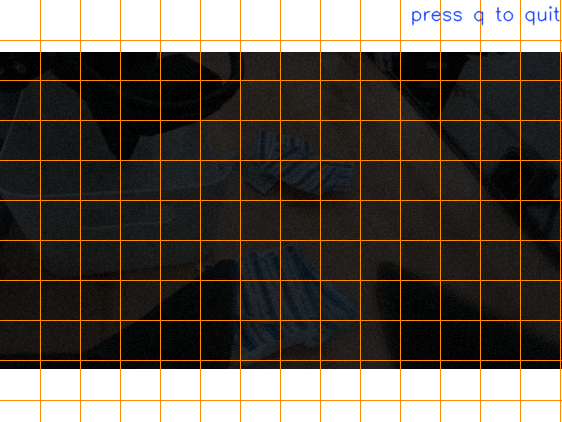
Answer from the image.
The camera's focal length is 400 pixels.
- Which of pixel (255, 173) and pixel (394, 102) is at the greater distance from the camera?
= pixel (394, 102)
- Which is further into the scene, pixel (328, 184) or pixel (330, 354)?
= pixel (328, 184)
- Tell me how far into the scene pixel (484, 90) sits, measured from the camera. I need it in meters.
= 2.862
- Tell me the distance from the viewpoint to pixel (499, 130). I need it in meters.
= 2.466
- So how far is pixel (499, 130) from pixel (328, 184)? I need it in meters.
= 2.507
